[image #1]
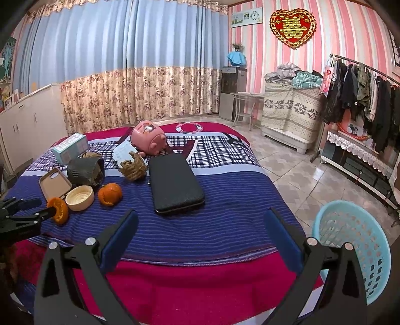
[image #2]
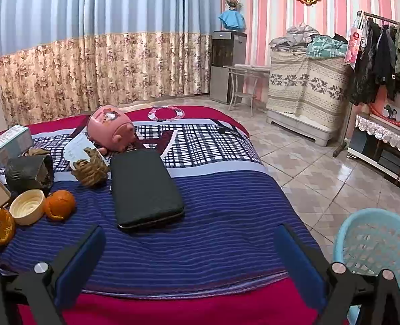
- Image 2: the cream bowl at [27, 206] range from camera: 0.2m
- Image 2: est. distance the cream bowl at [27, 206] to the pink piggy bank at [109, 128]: 0.2m
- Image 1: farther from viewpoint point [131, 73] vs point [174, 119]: point [174, 119]
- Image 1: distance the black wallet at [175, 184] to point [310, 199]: 1.1m
